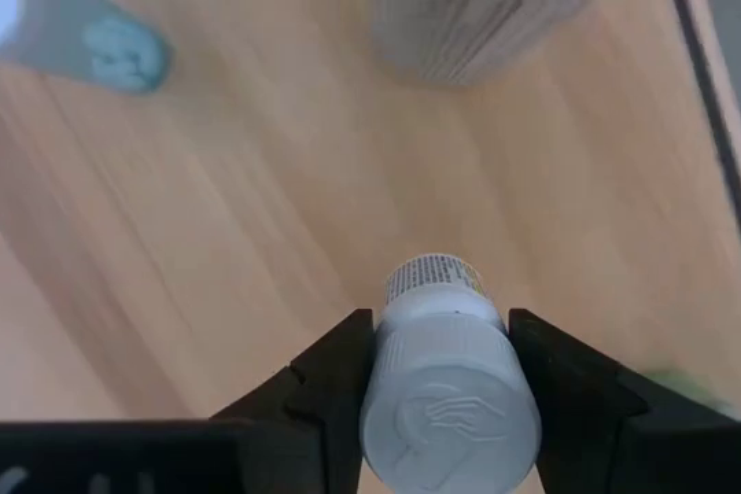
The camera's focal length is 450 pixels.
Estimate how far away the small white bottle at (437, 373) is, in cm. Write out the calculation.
Physical span ≈ 2.7 cm
Edge pixels: (372, 373), (523, 373)
Span in pixels = 523 − 372 = 151 px
Depth = focal length × physical span / span in pixels = 450 × 2.7 / 151 = 8.0 cm
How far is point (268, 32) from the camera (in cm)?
14.3
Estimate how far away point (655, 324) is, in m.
0.17
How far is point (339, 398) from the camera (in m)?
0.07
